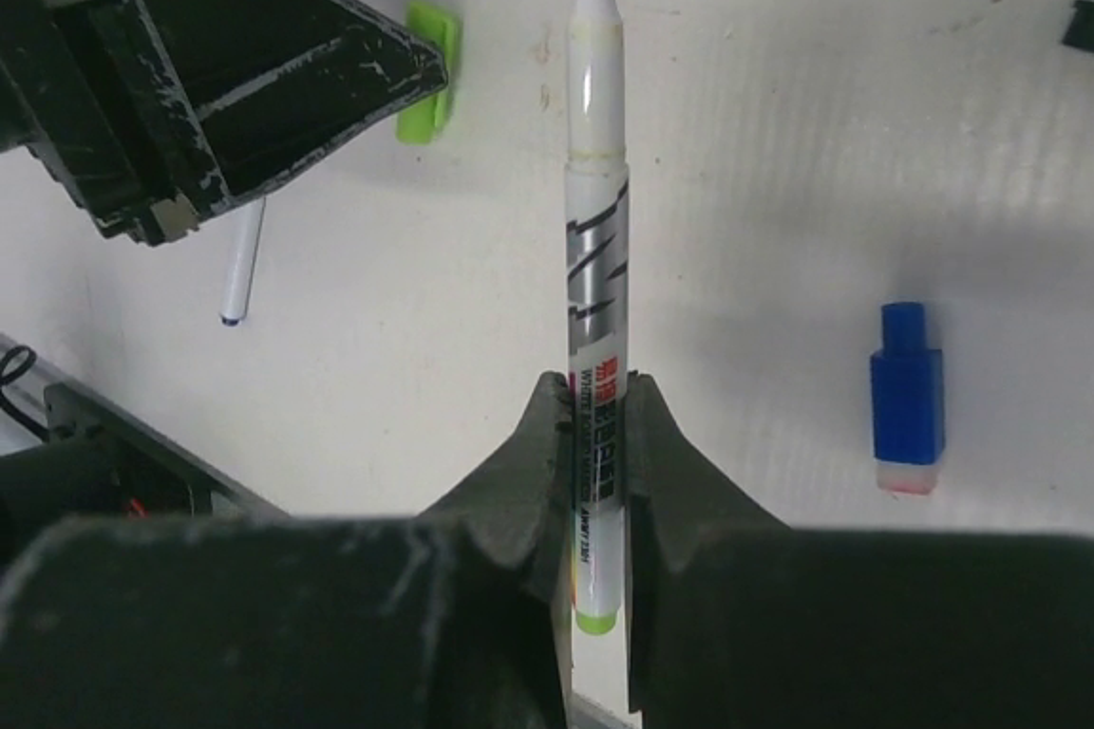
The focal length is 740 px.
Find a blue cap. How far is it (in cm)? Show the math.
Pixel: (905, 373)
Edges: (906, 302), (906, 464)
Span in pixels = 464 - 302 = 162 px
Actual span ~ 3.4 cm
Distance = focal length * actual span / span in pixels = 740 * 3.4 / 162 = 15.5 cm
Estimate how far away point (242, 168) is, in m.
0.17
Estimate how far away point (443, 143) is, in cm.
23.5
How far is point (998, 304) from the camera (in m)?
0.15
